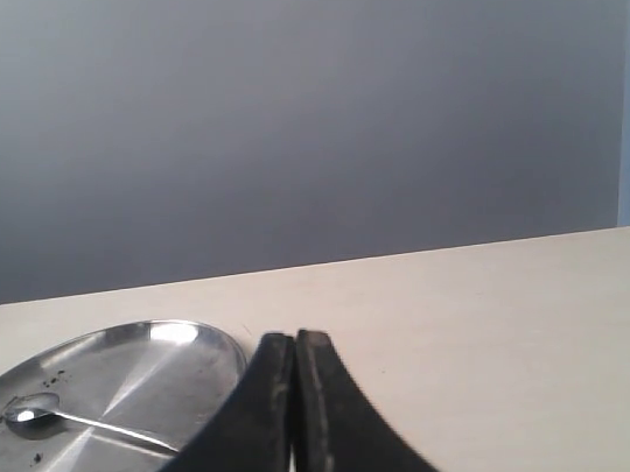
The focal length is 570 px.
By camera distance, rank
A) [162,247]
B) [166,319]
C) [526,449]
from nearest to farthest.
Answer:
[526,449]
[166,319]
[162,247]

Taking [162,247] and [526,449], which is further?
[162,247]

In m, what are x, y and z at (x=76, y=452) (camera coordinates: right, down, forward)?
(-0.178, 0.162, 0.433)

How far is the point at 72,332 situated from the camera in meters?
0.63

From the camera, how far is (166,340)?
563mm

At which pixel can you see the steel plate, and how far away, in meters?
(160, 372), 0.515 meters

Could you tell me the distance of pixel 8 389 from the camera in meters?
0.51

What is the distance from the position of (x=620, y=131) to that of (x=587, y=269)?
0.967ft

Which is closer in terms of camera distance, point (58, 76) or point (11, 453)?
point (11, 453)

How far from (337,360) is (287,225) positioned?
2.507ft

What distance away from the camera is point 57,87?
2.624 ft

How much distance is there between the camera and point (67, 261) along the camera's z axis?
900 mm

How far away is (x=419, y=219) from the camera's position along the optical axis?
84.9cm

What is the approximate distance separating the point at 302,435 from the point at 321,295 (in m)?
0.54

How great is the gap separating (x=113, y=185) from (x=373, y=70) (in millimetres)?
415

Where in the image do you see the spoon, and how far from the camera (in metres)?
[90, 424], 0.459 metres

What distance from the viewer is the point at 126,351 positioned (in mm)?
553

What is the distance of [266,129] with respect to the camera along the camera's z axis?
810 millimetres

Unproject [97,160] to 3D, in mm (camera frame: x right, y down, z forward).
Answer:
(-320, -112, 837)
